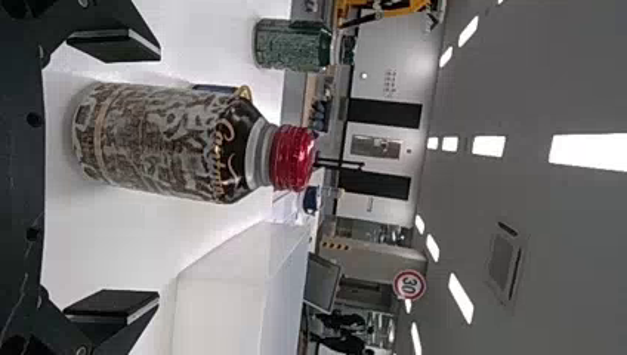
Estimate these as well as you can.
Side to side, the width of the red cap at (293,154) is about 1 in.
